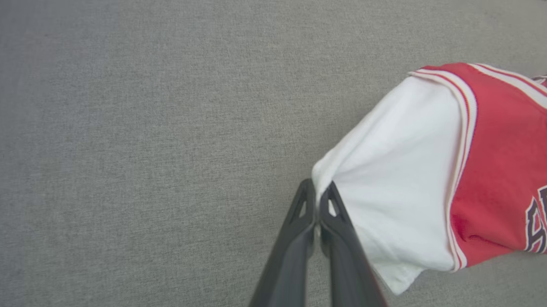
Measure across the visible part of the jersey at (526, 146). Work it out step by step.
Real size ~ 15.7 cm
Edges: (517, 74), (540, 253)
Apparent size = sqrt((540 - 517)**2 + (253 - 74)**2) = 180 px
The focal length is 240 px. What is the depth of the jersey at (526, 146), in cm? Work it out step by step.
Distance = focal length * real size / apparent size = 240 * 15.7 / 180 = 20.9 cm
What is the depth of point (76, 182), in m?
0.17
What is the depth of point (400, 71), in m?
0.26
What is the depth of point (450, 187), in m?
0.16
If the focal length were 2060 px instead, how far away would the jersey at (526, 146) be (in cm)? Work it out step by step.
Distance = focal length * real size / apparent size = 2060 * 15.7 / 180 = 179.7 cm
